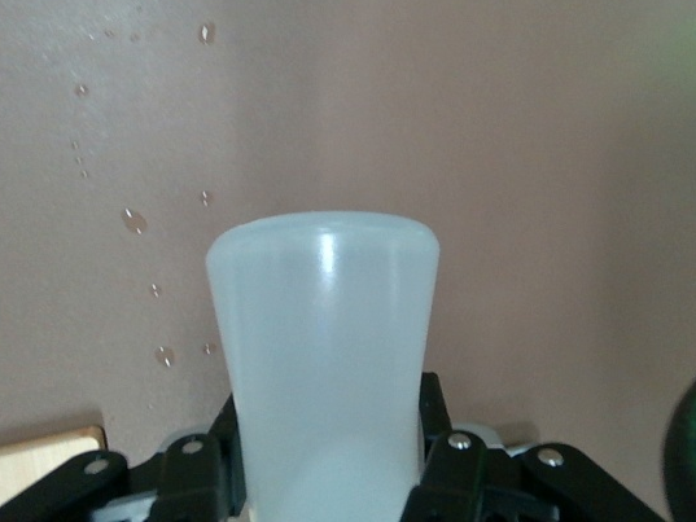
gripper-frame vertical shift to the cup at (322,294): 44 mm up
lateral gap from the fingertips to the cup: 2 mm to the left
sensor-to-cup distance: 124 mm
